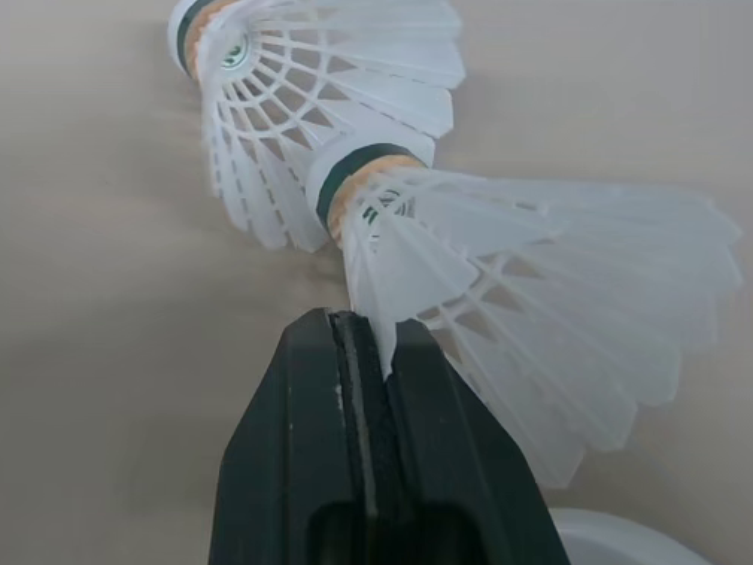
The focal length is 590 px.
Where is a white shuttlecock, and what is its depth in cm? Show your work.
Pixel: (345, 45)
Edges: (203, 131), (463, 70)
Size in the image = sqrt((463 - 203)**2 + (131 - 70)**2) = 267 px
Real size ~ 7.0 cm
Depth = focal length * real size / size in the image = 590 * 7.0 / 267 = 15.5 cm
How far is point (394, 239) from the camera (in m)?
0.104
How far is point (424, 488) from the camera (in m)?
0.057
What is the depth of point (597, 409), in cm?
9.9
